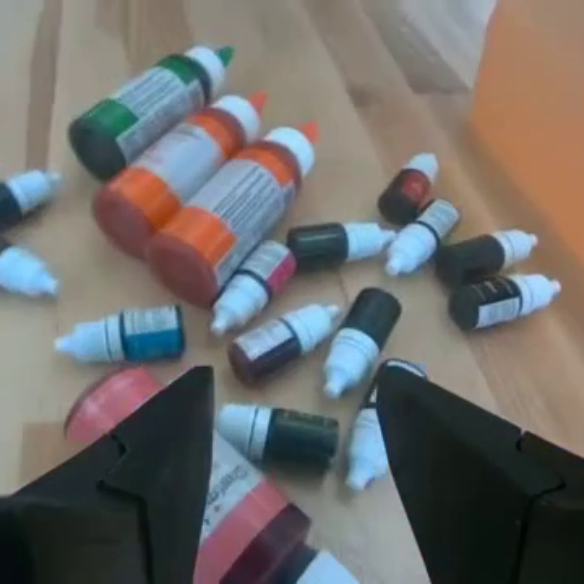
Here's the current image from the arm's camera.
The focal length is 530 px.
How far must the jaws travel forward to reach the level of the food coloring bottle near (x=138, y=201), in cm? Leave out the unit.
11.8

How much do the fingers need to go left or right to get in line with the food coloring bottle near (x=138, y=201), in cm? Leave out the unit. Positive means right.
-5.4

